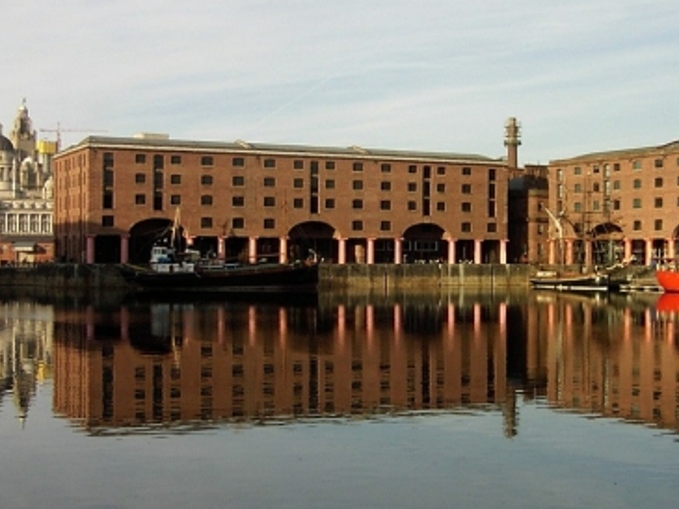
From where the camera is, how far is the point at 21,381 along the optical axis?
115 feet

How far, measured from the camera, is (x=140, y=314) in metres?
67.8

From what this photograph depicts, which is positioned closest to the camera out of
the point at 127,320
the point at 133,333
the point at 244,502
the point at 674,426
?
the point at 244,502

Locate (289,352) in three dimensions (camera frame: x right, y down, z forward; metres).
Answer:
(-1.80, 3.51, 43.01)

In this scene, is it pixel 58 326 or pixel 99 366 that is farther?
pixel 58 326

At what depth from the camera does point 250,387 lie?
108 ft

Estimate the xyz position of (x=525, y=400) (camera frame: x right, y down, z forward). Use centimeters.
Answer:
(479, 377, 3047)

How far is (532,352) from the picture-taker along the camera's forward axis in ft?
143

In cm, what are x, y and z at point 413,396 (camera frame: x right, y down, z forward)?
(195, 372, 3105)

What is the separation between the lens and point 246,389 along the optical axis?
32.6 meters

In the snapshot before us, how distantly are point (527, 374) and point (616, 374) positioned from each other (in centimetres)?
272

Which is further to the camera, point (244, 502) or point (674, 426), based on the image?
point (674, 426)

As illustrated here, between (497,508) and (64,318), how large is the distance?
4947 cm

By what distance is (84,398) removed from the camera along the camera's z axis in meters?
30.9

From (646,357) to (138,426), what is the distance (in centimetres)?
2085

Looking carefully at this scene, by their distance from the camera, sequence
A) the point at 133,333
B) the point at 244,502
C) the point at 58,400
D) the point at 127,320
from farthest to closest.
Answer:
the point at 127,320
the point at 133,333
the point at 58,400
the point at 244,502

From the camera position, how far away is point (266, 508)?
60.8ft

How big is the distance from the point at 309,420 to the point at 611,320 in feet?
129

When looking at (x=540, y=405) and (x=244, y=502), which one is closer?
(x=244, y=502)

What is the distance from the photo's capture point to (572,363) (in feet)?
129

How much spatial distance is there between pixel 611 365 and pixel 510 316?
29049mm

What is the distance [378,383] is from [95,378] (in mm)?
8244

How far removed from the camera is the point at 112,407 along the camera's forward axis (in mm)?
29133
